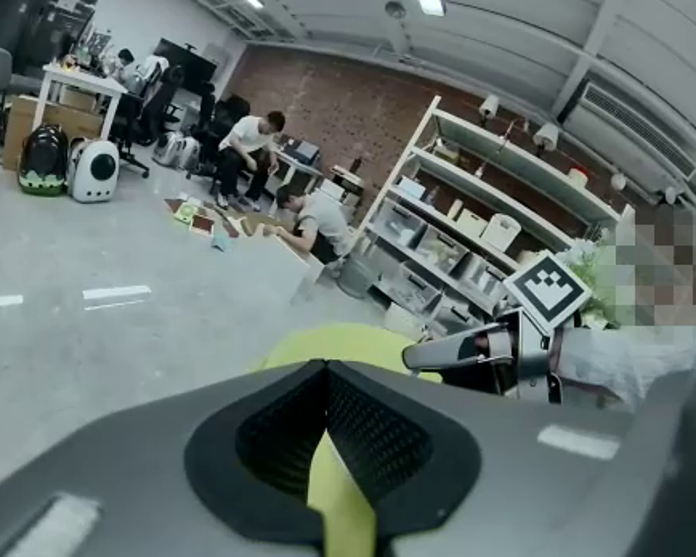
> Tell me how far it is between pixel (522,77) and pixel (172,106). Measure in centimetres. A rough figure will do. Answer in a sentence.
Taking depth into account, pixel (522,77) and pixel (172,106) are 523 centimetres apart.
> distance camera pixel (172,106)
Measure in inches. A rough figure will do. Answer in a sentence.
Pixel (172,106) sits 116 inches from the camera.
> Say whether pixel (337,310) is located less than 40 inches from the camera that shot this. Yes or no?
No
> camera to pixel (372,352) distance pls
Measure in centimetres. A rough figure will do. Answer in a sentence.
The z-distance from the camera to pixel (372,352) is 40 centimetres.
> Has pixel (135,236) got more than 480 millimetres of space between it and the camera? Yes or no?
Yes
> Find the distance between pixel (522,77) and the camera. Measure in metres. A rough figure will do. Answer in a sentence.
The depth of pixel (522,77) is 1.78 metres.
